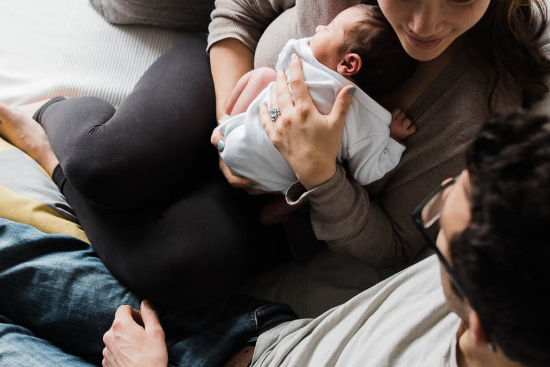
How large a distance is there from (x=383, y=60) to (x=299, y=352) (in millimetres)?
470

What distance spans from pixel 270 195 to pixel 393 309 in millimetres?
381

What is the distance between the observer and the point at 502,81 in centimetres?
126

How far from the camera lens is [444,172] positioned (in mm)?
1256

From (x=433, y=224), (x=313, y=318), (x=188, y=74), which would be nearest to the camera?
(x=433, y=224)

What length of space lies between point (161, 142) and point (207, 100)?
151 millimetres

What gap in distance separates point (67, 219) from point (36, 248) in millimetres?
123

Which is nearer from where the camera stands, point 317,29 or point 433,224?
point 433,224

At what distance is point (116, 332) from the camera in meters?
1.19

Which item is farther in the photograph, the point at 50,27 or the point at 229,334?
the point at 50,27

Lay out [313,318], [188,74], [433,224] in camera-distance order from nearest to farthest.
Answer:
1. [433,224]
2. [313,318]
3. [188,74]

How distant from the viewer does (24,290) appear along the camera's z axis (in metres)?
1.23

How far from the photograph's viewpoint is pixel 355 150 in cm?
123

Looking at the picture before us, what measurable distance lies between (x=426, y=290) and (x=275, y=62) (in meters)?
0.52

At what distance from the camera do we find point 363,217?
48.9 inches

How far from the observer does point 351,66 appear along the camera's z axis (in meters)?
1.22

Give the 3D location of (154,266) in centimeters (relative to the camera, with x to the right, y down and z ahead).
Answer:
(-20, 14, 124)

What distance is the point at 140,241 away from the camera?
1.28 meters

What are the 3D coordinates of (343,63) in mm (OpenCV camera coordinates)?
(104, -190, 1228)

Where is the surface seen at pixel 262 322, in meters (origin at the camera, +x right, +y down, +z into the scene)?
(-0.02, 0.24, 1.27)

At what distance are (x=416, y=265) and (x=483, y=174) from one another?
1.15ft

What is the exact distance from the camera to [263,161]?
4.11ft
